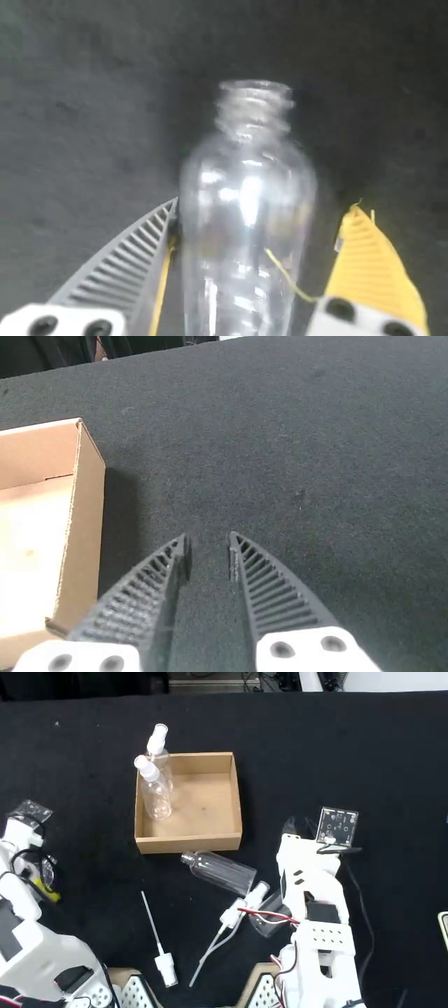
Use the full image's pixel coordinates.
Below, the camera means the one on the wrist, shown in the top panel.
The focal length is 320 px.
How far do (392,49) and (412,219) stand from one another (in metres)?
0.071

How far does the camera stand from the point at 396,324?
0.231 feet

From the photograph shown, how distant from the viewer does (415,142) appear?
12.5 centimetres

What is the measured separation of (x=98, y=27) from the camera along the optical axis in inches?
4.74

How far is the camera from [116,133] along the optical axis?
135 millimetres

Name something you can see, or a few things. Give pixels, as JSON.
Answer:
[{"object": "uncapped bottle", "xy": [245, 210]}]

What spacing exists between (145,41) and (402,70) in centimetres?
9.6

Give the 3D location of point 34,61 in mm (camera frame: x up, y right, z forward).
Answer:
(41, -73, 128)

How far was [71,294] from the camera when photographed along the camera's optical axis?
0.273 ft

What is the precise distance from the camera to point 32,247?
0.527ft

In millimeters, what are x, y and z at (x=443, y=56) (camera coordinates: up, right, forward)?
(38, 80, 112)

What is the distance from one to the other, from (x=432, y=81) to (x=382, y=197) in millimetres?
49

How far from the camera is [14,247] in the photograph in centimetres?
16.2

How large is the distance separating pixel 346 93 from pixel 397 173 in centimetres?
4.0

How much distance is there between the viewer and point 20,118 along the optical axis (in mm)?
137
